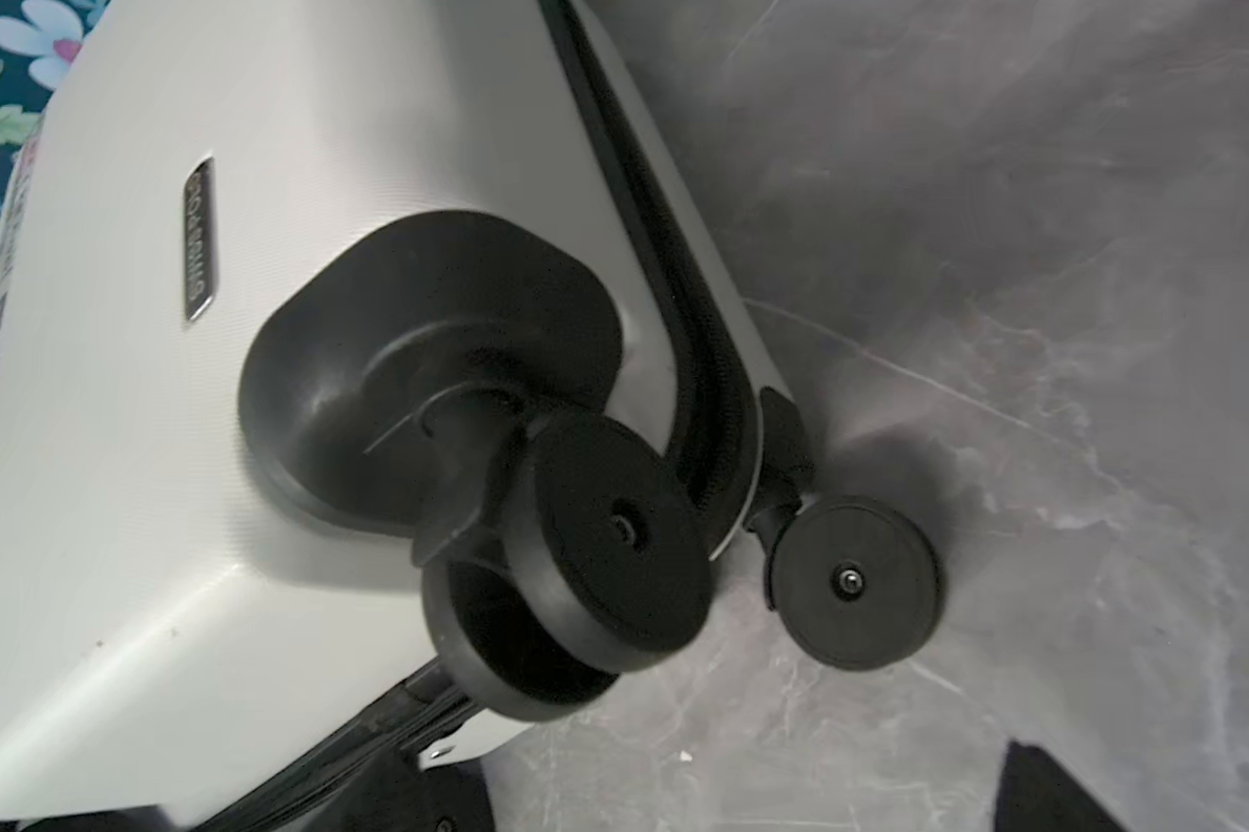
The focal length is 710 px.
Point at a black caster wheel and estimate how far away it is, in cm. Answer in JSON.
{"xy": [851, 582], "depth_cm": 25.6}
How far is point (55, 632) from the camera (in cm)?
19.2
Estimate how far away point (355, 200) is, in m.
0.175
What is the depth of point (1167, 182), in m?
0.261
